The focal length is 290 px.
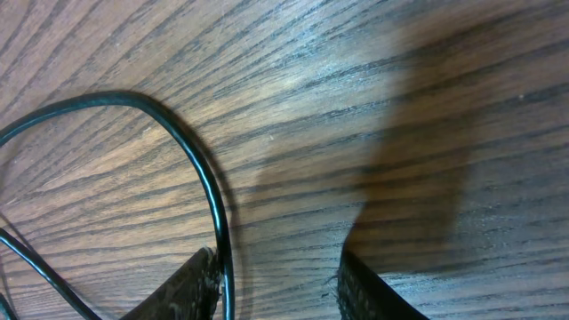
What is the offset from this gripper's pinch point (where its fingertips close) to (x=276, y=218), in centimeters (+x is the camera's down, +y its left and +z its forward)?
(-1.4, 0.2, 0.6)

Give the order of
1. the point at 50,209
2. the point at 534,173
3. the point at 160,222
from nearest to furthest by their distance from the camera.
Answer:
the point at 534,173
the point at 160,222
the point at 50,209

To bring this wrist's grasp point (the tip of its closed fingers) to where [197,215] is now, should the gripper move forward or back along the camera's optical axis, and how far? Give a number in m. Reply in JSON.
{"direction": "forward", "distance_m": 0.018}

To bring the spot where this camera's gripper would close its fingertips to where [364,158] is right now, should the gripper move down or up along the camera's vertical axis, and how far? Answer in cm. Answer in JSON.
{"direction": "up", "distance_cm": 3.5}

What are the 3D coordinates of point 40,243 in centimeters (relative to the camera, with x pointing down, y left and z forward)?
(4.8, 13.8, 16.3)

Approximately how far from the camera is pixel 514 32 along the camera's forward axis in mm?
62

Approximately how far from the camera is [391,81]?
0.240 feet

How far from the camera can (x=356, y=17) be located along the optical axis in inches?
2.79

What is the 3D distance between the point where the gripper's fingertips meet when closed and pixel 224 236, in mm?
24

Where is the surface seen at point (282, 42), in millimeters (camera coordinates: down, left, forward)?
(-32, 0, 79)

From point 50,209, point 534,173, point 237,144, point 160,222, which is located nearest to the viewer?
point 534,173

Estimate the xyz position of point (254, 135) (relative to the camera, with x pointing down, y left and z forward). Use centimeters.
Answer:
(-0.7, 0.9, 9.2)

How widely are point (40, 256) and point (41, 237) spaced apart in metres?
0.017

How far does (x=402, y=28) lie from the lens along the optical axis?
6.8 centimetres

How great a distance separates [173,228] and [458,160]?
0.349 feet

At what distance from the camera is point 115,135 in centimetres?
11.3

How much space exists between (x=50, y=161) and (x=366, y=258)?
0.145m

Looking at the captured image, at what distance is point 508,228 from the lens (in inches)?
3.00

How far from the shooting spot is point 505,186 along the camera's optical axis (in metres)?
0.073

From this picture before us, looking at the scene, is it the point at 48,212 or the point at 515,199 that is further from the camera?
the point at 48,212

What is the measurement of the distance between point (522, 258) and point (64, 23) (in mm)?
163

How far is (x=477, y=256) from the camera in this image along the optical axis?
8.2 centimetres

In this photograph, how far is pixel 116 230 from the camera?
0.135 metres

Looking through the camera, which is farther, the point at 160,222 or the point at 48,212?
the point at 48,212

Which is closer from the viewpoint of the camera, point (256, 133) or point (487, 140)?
point (487, 140)

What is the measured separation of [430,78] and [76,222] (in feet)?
0.543

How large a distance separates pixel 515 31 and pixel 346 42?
0.118ft
